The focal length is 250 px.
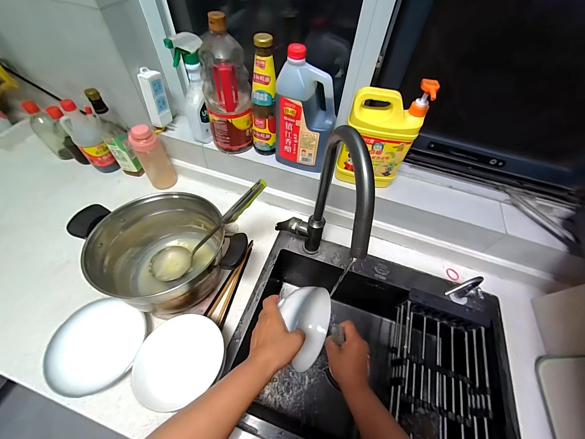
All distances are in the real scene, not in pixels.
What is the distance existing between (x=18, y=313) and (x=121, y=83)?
1.858ft

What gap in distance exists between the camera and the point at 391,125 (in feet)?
1.577

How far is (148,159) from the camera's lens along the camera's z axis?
2.296 feet

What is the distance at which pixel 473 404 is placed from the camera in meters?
0.530

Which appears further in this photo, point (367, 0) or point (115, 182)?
point (115, 182)

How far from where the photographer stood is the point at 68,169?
0.777 meters

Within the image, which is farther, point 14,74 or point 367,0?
point 14,74

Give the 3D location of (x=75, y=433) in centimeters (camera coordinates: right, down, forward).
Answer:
(-84.4, 83.4, 96.4)

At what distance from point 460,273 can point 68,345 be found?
0.876 metres

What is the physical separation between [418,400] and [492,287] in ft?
1.073

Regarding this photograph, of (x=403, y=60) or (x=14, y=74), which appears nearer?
(x=403, y=60)

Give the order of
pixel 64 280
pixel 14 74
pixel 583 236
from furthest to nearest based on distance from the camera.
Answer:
pixel 14 74 > pixel 64 280 > pixel 583 236

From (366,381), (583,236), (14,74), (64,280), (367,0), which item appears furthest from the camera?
(14,74)

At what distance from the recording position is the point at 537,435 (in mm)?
459

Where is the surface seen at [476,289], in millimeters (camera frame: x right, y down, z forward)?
(424, 162, 571)

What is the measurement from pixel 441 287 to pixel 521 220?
0.776ft

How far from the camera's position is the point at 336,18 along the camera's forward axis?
0.577 metres

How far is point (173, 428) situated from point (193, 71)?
649 mm

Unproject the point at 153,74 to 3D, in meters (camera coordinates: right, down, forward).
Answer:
(-0.338, -0.352, 0.600)

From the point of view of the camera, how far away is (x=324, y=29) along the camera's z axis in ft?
1.956

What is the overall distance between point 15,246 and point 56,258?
0.123 metres

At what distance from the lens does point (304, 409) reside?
63.0cm

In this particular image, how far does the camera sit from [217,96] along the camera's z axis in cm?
55.8
